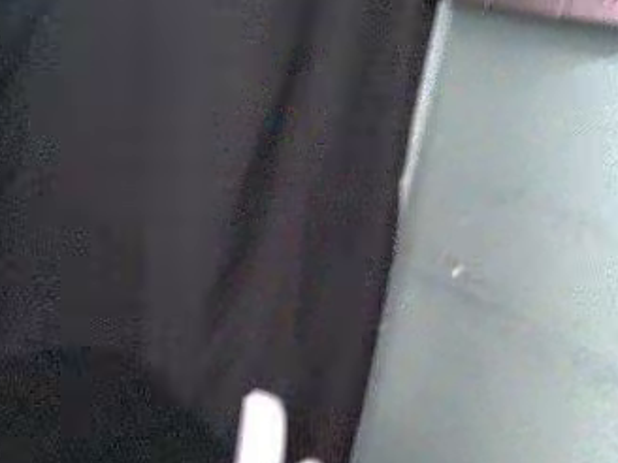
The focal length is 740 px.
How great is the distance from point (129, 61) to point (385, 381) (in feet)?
1.663

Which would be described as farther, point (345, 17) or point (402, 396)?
point (402, 396)

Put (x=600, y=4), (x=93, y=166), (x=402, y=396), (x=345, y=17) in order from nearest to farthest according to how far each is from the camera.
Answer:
(x=600, y=4) < (x=93, y=166) < (x=345, y=17) < (x=402, y=396)

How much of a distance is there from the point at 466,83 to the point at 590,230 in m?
0.227

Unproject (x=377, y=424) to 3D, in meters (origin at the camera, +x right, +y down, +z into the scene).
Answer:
(0.094, 0.264, 0.989)

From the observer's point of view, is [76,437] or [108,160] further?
[108,160]

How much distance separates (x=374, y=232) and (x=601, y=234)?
0.272 meters

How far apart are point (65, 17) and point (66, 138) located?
11.6 centimetres

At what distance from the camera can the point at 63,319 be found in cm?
85.2

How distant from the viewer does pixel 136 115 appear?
0.798 meters

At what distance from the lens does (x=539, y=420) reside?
80.9 centimetres

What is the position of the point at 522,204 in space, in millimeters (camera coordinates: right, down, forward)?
(235, -29, 818)

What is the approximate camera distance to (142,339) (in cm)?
90.8

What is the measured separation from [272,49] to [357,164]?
6.50 inches

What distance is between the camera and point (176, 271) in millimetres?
886

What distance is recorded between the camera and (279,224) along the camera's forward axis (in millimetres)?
909

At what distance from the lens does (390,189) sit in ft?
2.972

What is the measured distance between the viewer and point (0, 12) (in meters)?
0.703

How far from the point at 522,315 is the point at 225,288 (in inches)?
14.05

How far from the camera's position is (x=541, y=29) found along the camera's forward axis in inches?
31.31

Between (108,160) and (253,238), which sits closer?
(108,160)

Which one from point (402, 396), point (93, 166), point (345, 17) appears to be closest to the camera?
point (93, 166)

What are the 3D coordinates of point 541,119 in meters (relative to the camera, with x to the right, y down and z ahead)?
(0.247, -0.118, 0.799)
